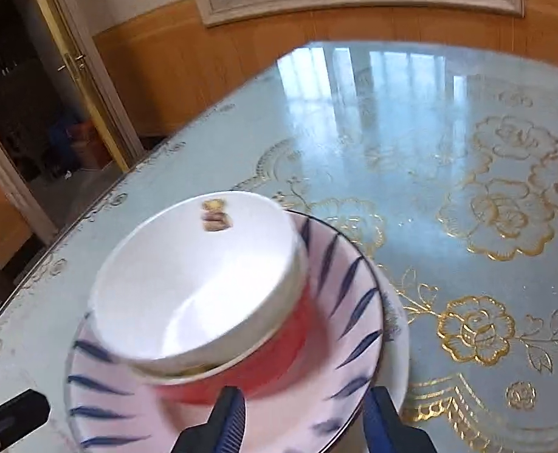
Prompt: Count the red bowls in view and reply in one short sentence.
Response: There is one red bowl.

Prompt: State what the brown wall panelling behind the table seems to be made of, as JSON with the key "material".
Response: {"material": "wood"}

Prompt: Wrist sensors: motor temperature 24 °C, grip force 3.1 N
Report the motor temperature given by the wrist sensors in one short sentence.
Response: The motor temperature is 24 °C.

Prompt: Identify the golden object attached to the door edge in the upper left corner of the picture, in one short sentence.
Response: It is a door handle.

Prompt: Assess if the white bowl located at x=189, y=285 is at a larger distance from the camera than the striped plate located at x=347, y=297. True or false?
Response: True.

